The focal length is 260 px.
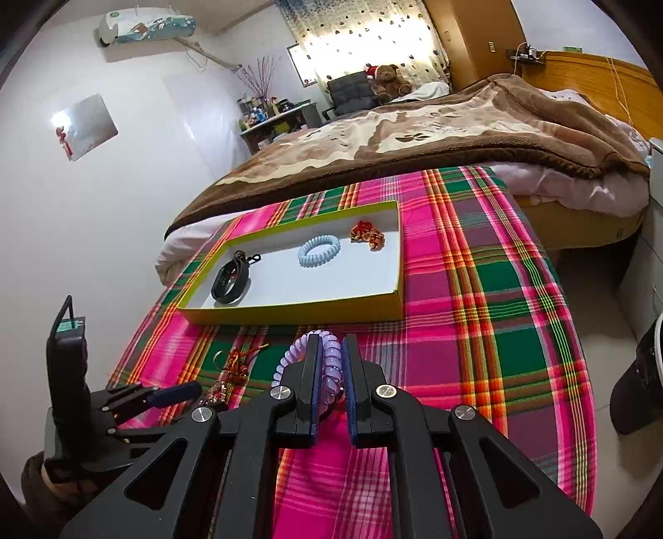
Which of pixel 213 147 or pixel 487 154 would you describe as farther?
pixel 213 147

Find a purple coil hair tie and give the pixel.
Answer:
(327,356)

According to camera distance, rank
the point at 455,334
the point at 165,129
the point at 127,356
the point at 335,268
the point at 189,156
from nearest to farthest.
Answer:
the point at 455,334 → the point at 335,268 → the point at 127,356 → the point at 165,129 → the point at 189,156

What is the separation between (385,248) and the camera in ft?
0.905

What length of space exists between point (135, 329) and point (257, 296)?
137.6 cm

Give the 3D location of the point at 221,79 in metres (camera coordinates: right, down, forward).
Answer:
(-1.120, -2.067, 1.869)

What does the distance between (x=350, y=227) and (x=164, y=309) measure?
1.095ft

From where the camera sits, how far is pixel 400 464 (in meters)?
0.046

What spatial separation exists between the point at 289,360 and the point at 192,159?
6.860ft

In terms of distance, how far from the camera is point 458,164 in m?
0.450

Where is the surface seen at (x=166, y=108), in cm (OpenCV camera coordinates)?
(-125.3, -130.4, 133.2)

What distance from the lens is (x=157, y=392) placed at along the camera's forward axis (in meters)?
0.181

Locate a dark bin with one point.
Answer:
(638,382)

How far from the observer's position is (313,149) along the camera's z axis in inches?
39.60

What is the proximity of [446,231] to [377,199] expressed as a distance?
140 millimetres

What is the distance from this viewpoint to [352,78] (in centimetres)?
189.7

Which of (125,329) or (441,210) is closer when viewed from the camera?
(441,210)

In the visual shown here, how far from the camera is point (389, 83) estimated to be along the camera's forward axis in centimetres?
183.7

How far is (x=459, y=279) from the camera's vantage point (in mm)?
208
